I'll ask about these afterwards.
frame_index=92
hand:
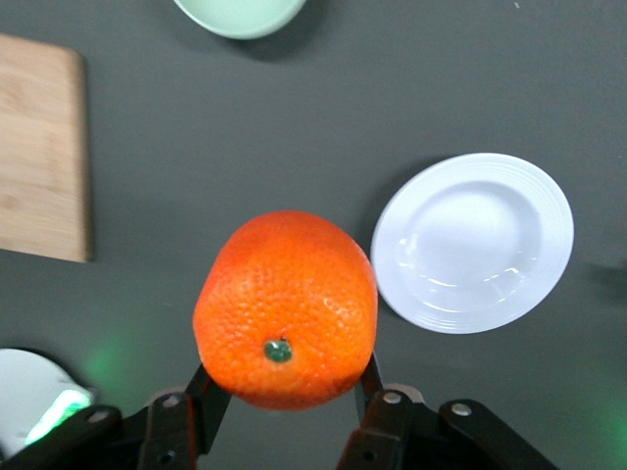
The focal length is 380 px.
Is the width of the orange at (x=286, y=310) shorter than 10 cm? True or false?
true
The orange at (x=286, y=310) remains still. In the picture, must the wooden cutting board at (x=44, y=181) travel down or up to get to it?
down
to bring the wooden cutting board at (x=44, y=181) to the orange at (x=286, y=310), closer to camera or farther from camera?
closer
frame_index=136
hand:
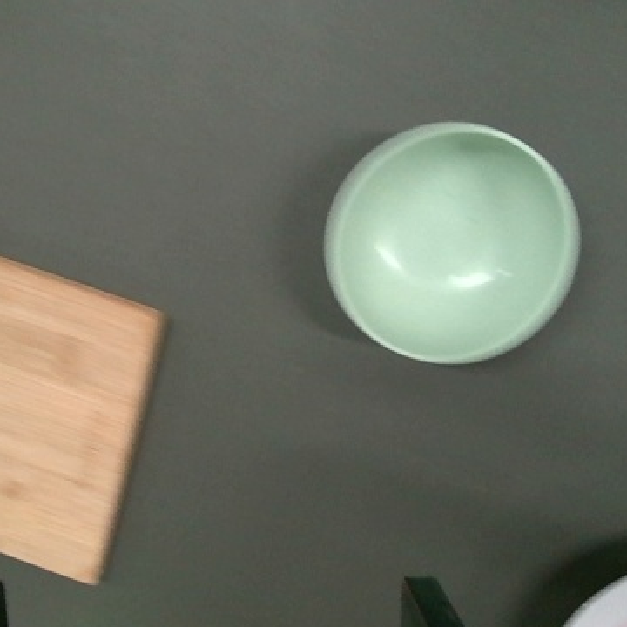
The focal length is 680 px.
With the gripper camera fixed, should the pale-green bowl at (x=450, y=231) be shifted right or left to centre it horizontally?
left
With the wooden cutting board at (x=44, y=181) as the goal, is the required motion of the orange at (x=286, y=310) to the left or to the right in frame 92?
left
